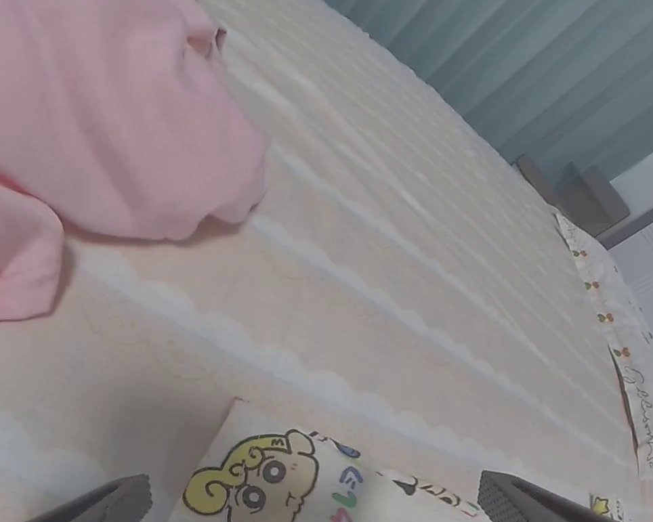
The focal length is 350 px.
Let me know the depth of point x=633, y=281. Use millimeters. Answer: 995 mm
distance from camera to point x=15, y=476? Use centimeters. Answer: 7 cm
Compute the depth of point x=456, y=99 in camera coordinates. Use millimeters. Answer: 1210 mm
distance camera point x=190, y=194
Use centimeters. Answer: 14 cm
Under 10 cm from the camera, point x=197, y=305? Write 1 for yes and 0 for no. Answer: 0
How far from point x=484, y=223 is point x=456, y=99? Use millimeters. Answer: 943 mm
